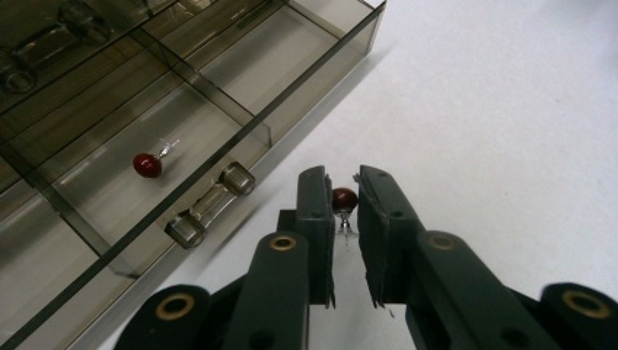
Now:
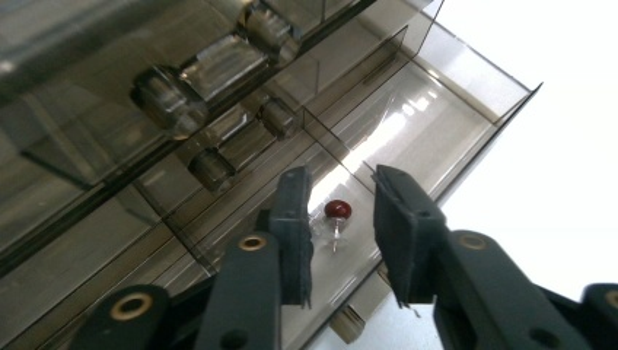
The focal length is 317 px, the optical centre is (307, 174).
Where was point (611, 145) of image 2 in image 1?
[477, 70]
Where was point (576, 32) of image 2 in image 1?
out of view
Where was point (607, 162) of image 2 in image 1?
[473, 85]
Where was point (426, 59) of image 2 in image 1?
[300, 0]
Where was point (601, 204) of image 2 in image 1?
[466, 121]
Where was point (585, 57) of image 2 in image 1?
out of view
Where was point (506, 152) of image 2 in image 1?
[378, 80]
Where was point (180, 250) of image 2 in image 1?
[31, 187]
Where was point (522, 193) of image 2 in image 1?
[392, 115]
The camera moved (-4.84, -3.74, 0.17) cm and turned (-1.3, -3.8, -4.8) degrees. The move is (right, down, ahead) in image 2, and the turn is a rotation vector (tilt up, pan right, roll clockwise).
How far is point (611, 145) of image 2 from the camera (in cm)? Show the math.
Same point in image 1: (477, 70)
Lens distortion: small
With the camera's turn undone = (477, 70) rotated by (1.3, 3.8, 4.8) degrees = (515, 74)
Disparity in x = 515 - 611 = -96 px
Pixels from centre = 515 - 307 = 208 px
Depth = (focal length · move right - pixels from centre · move ahead) / disparity = (317 · (-4.84) - 208 · 0.17) / (-96) = (-1534.28 - 35.36) / (-96) = -1569.64 / (-96) = 16.4 cm
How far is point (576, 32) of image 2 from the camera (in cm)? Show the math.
Same point in image 1: out of view, so can't triangulate
Depth by eye ≈ 19.2 cm
